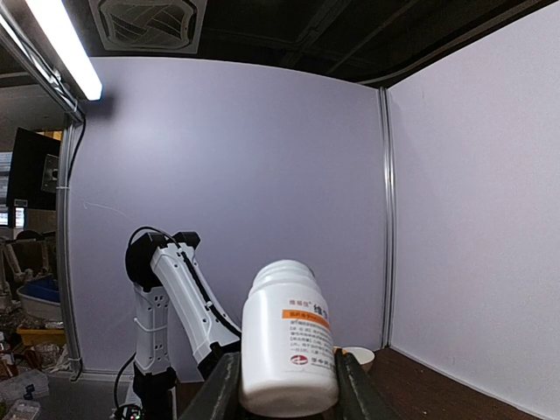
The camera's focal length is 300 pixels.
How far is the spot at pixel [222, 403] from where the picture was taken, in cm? 6 cm
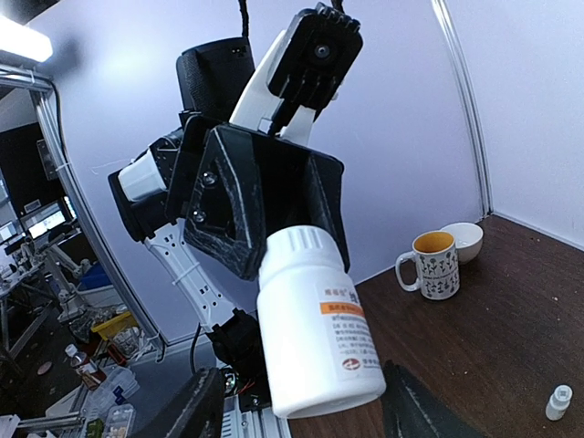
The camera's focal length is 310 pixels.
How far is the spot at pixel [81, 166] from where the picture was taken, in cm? 59 cm
